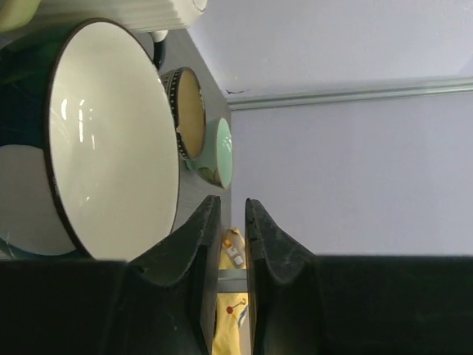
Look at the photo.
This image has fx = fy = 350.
### If the robot grabbed at the view's centre and missed the bowl located at <41, 88>, on which side of the bowl located at <41, 88> did that attempt land, left or right?
[A] right
[B] left
[A]

### With x growing to the right, is centre_x minus the bowl located at <41, 88>'s x greater than zero?
[A] yes
[B] no
[A]

